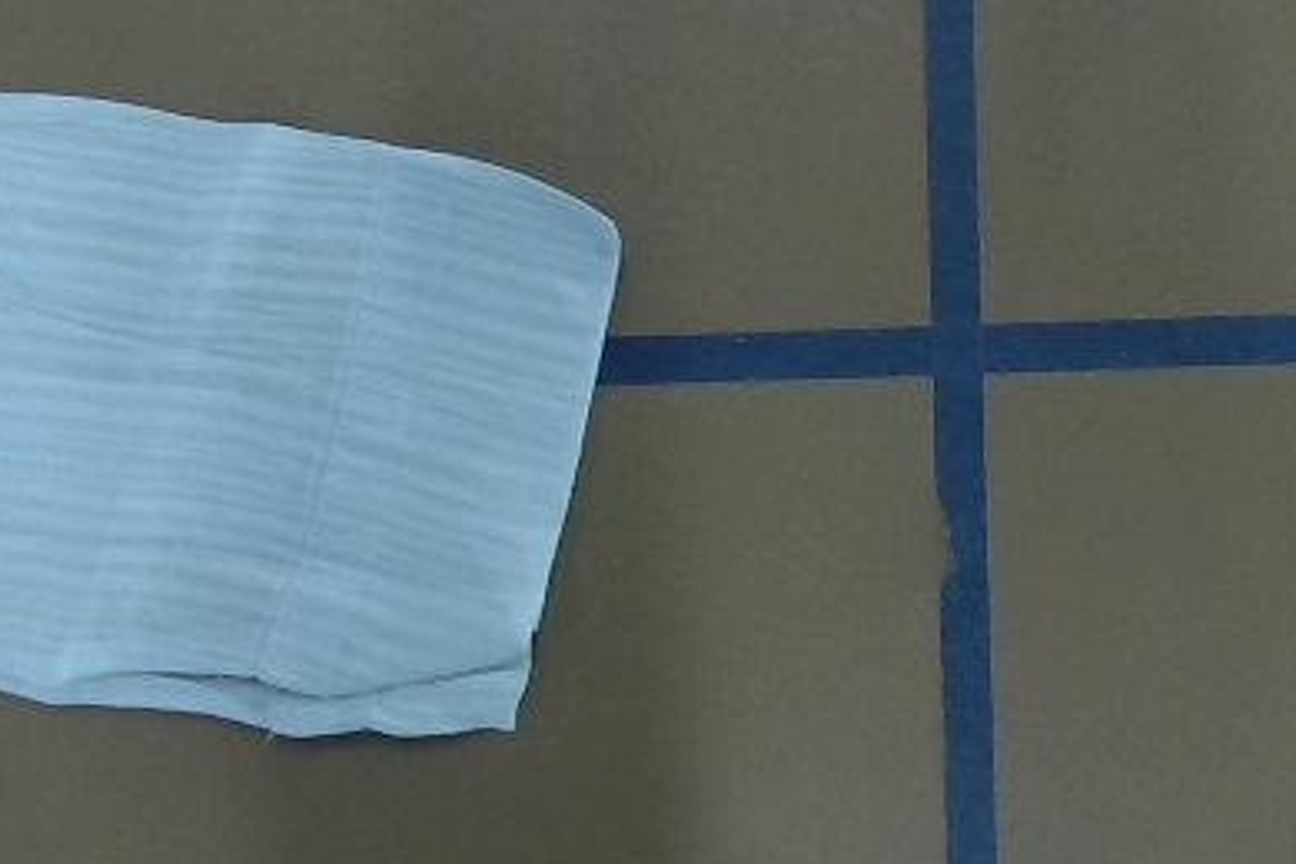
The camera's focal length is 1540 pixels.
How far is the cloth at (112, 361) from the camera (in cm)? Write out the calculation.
Physical size ≈ 12.3 cm
Edge pixels: (66, 703), (147, 111)
Apparent size = √((147 - 66)² + (703 - 111)²) = 598 px
Depth = focal length × physical size / apparent size = 1540 × 12.3 / 598 = 31.7 cm
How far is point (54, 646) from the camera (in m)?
0.314
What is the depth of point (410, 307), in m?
0.312
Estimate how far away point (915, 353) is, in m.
0.311
